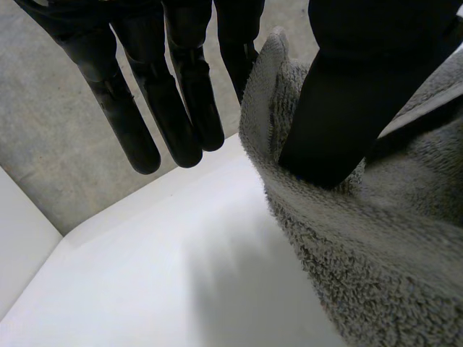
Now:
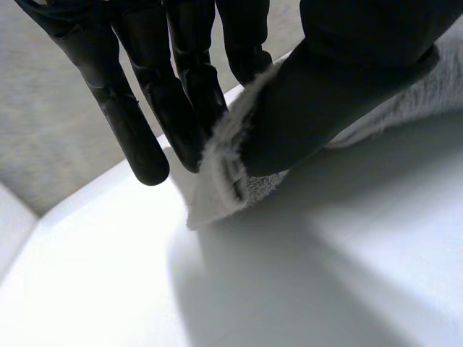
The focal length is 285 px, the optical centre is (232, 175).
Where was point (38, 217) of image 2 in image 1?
[62, 235]
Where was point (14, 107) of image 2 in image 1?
[49, 127]
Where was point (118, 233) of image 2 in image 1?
[117, 285]
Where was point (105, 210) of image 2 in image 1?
[114, 248]
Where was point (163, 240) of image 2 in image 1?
[156, 312]
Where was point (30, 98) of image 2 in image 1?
[63, 119]
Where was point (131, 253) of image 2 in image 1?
[122, 319]
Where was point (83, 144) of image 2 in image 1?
[110, 166]
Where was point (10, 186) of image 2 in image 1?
[40, 202]
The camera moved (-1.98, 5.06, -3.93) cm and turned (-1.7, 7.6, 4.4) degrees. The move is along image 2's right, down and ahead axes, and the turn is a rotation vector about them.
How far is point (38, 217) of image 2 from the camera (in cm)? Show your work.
In image 1: (62, 235)
Lens distortion: small
With the camera's turn undone = (62, 235) rotated by (1.7, -7.6, -4.4) degrees = (13, 247)
Parallax in y = 247 − 217 = 30 px
Pixels from centre = 247 − 175 = 72 px
Depth = (focal length × move down − pixels from centre × move ahead) ÷ parallax = (285 × 5.06 − 72 × (-3.93)) ÷ 30 = (1442.1 − (-282.96)) ÷ 30 = 1725.06 ÷ 30 = 57.5 cm
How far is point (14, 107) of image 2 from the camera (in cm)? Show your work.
In image 1: (49, 127)
Lens distortion: small
With the camera's turn undone = (49, 127) rotated by (1.7, -7.6, -4.4) degrees = (-15, 130)
Parallax in x = -15 − 14 = -29 px
Pixels from centre = -15 − 232 = -247 px
Depth = (focal length × move right − pixels from centre × move ahead) ÷ parallax = (285 × (-1.98) − (-247) × (-3.93)) ÷ (-29) = (-564.3 − 970.71) ÷ (-29) = -1535.01 ÷ (-29) = 52.9 cm
